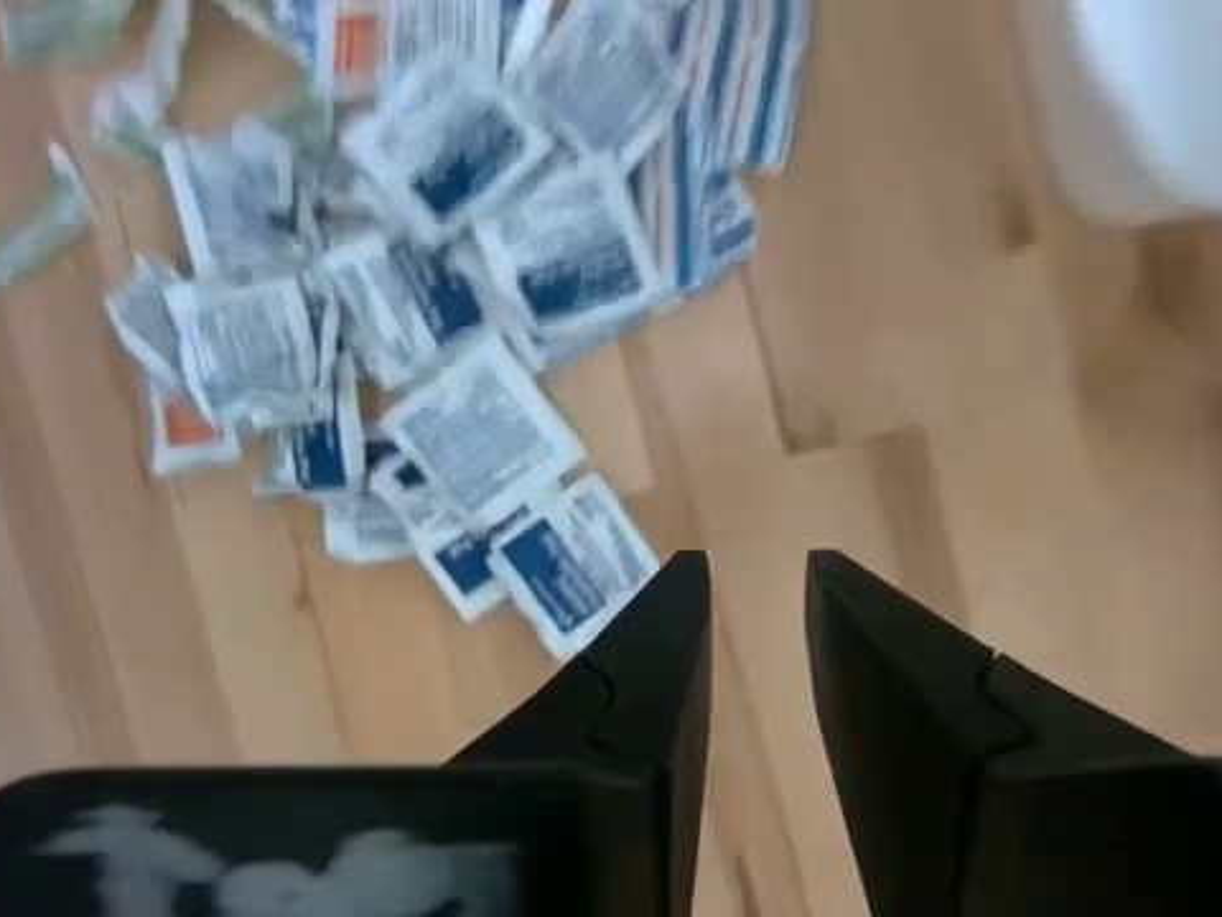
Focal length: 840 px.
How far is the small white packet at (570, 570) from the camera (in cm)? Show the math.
Real size: about 4.9 cm
Opposite edges: (518, 608), (634, 525)
Size in the image = sqrt((634 - 518)^2 + (608 - 525)^2) = 143 px
Distance from the camera = focal length * real size / size in the image = 840 * 4.9 / 143 = 28.8 cm
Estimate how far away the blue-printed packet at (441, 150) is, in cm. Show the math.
Real size: about 4.9 cm
Opposite edges: (389, 200), (505, 89)
Size in the image = sqrt((505 - 389)^2 + (200 - 89)^2) = 161 px
Distance from the camera = focal length * real size / size in the image = 840 * 4.9 / 161 = 25.6 cm
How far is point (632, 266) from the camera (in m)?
0.26
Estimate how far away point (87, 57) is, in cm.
28.7
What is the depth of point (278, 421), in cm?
27.9
